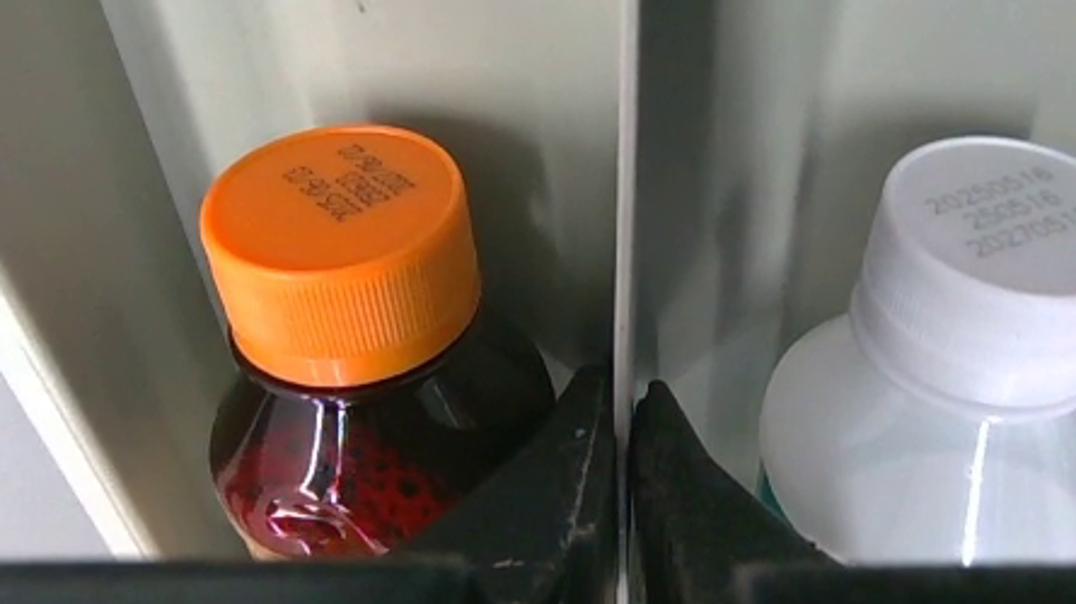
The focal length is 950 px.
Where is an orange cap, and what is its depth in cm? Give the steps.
Location: (342, 252)
Opposite edges: (216, 281), (470, 230)
Apparent size = √((470 − 216)² + (281 − 230)²) = 259 px
Actual size ≈ 3.2 cm
Depth = focal length × actual size / apparent size = 950 × 3.2 / 259 = 11.7 cm
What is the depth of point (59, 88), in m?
0.132
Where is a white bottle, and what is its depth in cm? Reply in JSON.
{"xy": [936, 431], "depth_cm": 12.5}
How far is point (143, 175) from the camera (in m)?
0.151
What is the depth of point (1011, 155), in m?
0.128
